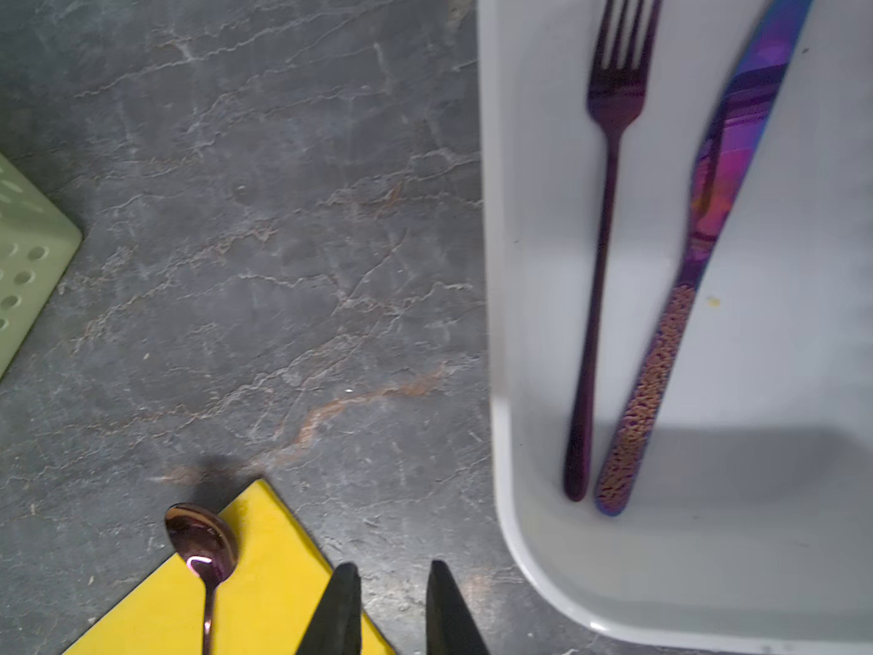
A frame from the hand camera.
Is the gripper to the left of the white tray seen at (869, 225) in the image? yes
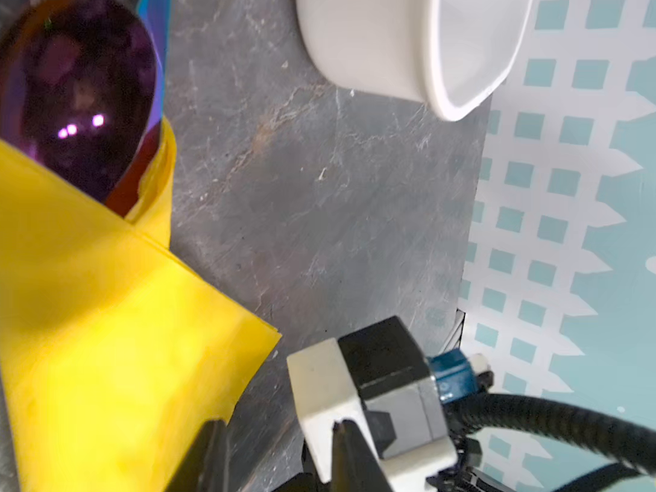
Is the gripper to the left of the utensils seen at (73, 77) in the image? no
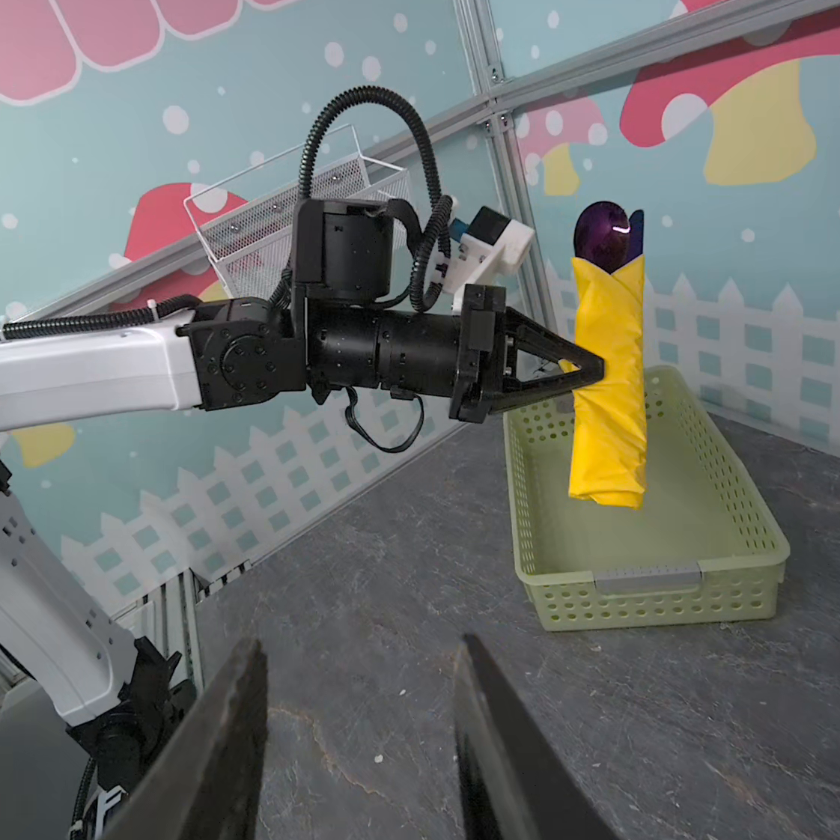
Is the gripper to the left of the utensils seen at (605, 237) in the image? yes
